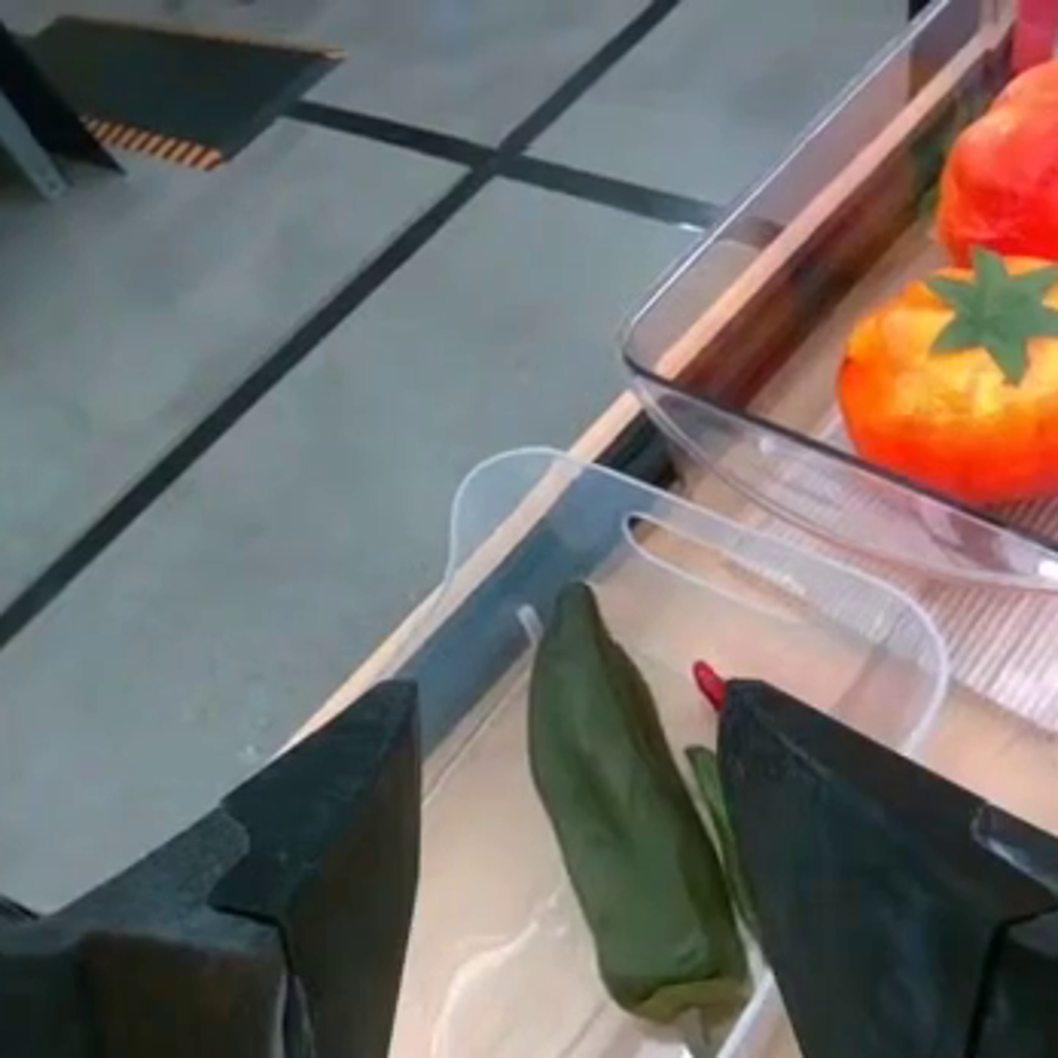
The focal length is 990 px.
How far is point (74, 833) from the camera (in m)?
1.425
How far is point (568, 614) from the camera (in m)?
0.314
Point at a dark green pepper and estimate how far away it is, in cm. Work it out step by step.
Position in the image: (623, 821)
Opposite edges: (559, 848), (694, 801)
Size in pixels = √((694 − 559)² + (848 − 801)²) = 143 px
Real size ≈ 3.8 cm
Depth = focal length × real size ÷ size in pixels = 990 × 3.8 ÷ 143 = 26.3 cm
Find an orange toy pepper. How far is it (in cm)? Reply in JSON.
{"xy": [992, 373], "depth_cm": 27.5}
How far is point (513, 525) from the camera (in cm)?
30.7
